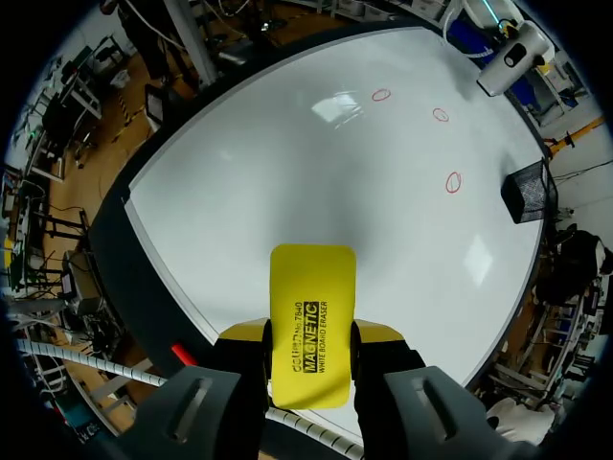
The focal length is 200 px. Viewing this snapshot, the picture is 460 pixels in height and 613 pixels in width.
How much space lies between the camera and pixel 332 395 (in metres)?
0.086

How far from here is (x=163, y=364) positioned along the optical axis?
0.591 ft

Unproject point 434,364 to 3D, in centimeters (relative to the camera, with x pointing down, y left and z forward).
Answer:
(17.4, -16.4, 19.0)

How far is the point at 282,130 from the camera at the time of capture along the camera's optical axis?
0.706 ft

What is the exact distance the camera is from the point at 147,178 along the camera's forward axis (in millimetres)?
203

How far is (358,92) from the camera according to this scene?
22.8 centimetres

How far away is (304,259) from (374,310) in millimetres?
137

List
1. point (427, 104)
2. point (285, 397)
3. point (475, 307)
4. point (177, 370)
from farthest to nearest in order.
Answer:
point (427, 104), point (475, 307), point (177, 370), point (285, 397)

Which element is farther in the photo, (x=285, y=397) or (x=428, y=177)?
(x=428, y=177)

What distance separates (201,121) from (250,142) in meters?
0.091

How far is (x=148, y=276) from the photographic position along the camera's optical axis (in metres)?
0.190

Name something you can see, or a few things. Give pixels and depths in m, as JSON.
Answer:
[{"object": "yellow eraser", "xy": [311, 321], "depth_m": 0.095}]

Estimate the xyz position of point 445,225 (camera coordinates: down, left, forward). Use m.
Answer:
(-0.011, -0.167, 0.211)

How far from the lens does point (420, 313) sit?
0.651ft

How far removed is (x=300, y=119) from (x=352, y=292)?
0.211 metres

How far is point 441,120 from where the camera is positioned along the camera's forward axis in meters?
0.231

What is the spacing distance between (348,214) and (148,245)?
0.245m

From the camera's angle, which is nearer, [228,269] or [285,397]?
[285,397]
